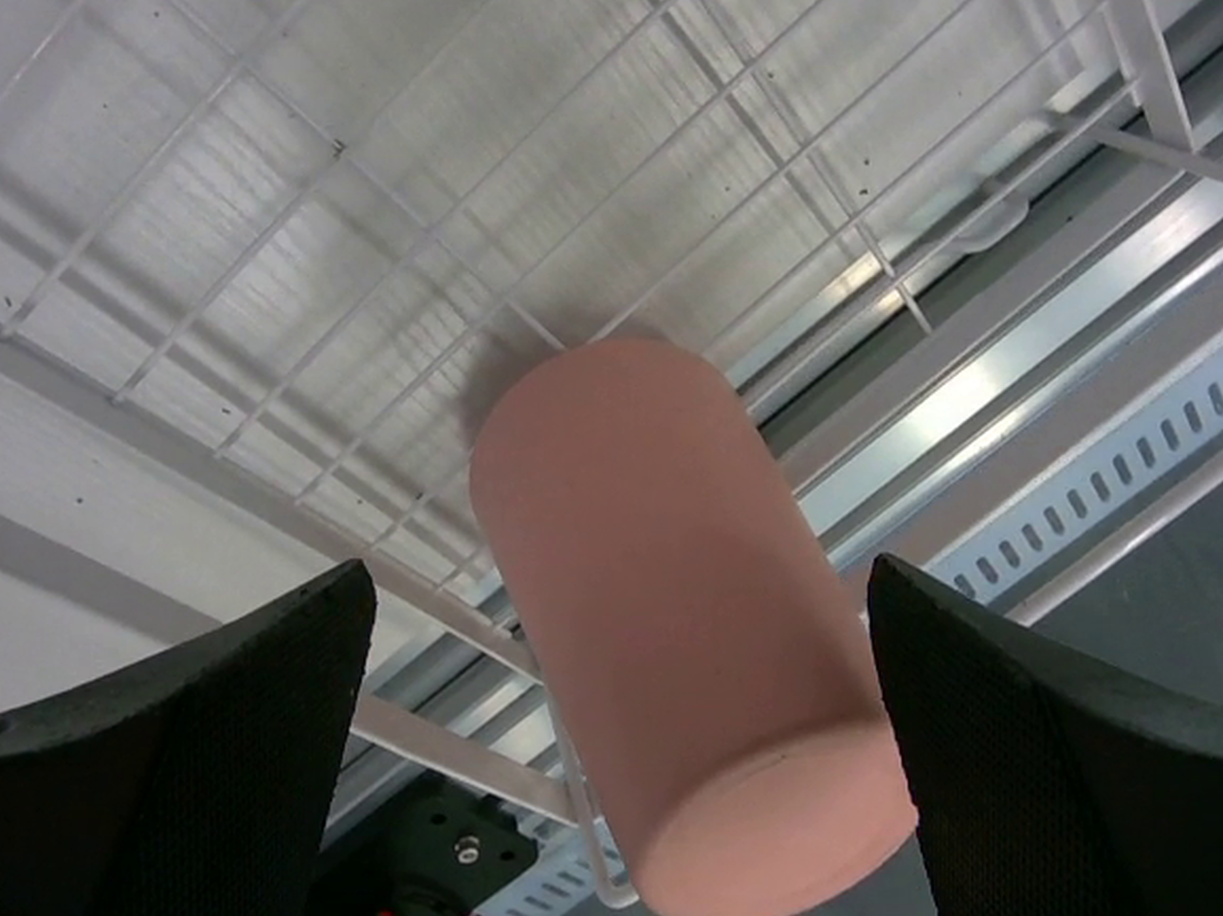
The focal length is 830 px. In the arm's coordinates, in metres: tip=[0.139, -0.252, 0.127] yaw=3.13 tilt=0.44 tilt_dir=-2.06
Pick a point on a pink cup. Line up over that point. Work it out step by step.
Pink cup: pixel (676, 633)
Where the gripper would land: (553, 402)
Offset right in the picture ≈ 0.011 m
Offset up in the picture ≈ -0.016 m
Picture right, in the arm's axes = (cos(yaw), sin(yaw)) = (cos(3.13), sin(3.13)) = (-1.000, 0.012)
Picture up, in the arm's axes = (-sin(yaw), cos(yaw)) = (-0.012, -1.000)
Move = offset right × picture right + offset up × picture up = 0.011 × (-1.000, 0.012) + (-0.016) × (-0.012, -1.000) = (-0.011, 0.016) m
New position = tip + move = (0.139, -0.252) + (-0.011, 0.016) = (0.128, -0.236) m
Distance to move = √((-0.011)² + 0.016²) = 0.019 m
Lined up before moving (within 0.02 m)? 0.019 < 0.02, so yes
